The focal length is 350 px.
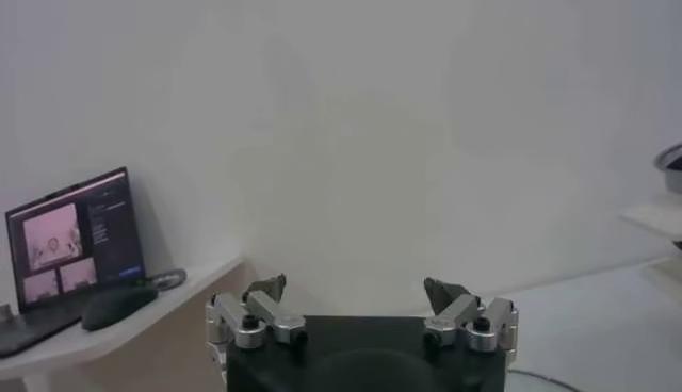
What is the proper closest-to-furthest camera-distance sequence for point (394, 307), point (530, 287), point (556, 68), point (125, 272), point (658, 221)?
point (658, 221), point (556, 68), point (530, 287), point (394, 307), point (125, 272)

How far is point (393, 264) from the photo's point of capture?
2.213ft

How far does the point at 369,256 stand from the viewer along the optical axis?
0.68 m

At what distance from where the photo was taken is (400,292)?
68.1 centimetres

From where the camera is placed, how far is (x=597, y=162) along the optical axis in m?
0.57

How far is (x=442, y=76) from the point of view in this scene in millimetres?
602

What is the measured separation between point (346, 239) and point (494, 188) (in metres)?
0.29

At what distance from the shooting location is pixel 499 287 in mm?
636

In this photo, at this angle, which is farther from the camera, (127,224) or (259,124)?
(127,224)

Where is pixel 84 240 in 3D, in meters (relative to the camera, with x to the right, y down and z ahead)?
(-0.578, 0.095, 0.778)

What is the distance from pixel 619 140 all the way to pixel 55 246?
1.15 m

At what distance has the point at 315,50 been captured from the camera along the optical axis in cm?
64.1

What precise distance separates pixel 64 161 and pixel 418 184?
0.81 m

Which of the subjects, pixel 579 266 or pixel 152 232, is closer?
pixel 579 266

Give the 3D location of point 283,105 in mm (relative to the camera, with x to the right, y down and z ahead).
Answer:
(-113, -175, 671)

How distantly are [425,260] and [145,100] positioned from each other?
0.66 metres

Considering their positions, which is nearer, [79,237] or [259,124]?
[259,124]

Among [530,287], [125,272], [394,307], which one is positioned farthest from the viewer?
[125,272]

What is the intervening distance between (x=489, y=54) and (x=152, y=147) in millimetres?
688

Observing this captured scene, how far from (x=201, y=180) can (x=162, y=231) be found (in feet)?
0.53

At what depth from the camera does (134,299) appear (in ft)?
1.68

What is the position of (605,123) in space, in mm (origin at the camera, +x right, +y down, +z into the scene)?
(426, -121, 562)

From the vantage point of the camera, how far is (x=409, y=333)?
0.518ft
